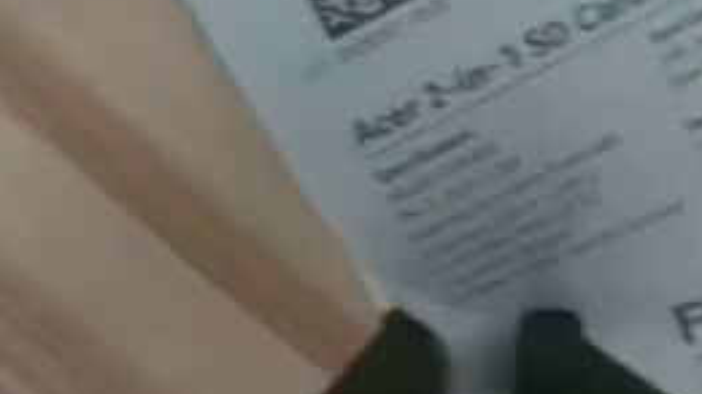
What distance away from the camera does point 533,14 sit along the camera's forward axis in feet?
0.289

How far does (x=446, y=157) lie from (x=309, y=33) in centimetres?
1.9

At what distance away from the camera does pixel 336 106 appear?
91 millimetres

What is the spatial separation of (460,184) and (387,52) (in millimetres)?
16

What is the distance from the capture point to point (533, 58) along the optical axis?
0.089m

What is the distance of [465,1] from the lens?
0.088 metres

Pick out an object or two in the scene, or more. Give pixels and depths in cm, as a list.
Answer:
- white box (606,49): 8.8 cm

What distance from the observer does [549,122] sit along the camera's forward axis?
9.0 cm

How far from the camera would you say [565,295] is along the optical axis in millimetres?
94

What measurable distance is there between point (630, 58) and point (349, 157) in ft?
0.100

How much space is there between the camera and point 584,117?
0.294 ft

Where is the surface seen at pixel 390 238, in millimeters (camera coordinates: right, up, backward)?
(4, -4, -94)

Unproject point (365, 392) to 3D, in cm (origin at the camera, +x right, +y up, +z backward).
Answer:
(0.1, -1.8, -8.0)

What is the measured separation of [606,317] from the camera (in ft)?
0.309
